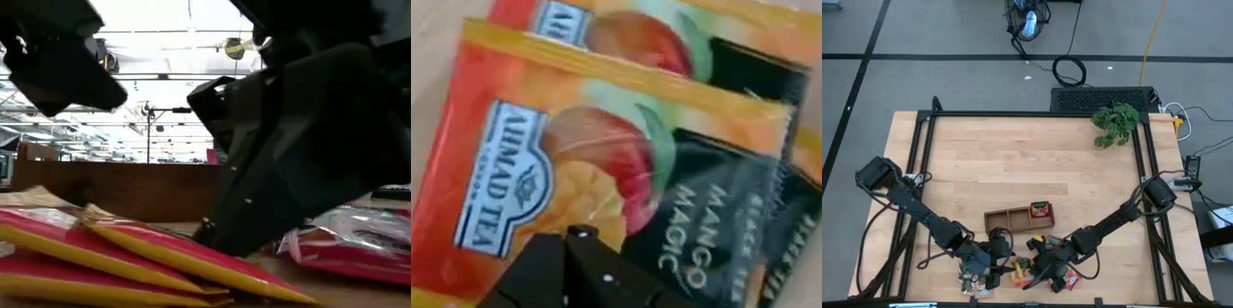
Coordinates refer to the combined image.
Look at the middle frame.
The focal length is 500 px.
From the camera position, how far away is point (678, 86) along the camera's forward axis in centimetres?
11.3

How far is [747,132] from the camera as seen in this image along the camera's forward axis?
0.115 metres

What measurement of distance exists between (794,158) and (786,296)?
0.109ft

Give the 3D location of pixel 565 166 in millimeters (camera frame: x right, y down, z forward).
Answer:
(-11, 3, 105)

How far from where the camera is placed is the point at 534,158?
0.340 ft

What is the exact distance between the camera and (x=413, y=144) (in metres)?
0.116

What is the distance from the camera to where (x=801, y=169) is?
5.08 inches

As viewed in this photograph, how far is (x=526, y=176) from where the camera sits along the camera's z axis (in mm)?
103

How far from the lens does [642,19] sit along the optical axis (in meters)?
0.115

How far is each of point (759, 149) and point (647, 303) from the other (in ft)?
0.178

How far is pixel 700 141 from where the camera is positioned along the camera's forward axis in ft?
0.367

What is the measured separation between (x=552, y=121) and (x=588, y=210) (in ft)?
0.066

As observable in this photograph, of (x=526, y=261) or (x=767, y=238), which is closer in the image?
(x=526, y=261)

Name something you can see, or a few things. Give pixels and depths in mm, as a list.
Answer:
- top orange mango tea sachet (588, 173): 105 mm

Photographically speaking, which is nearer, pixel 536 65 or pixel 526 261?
pixel 526 261

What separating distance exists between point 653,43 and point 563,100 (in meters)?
0.024

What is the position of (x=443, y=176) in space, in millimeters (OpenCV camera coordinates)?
(-36, 5, 101)
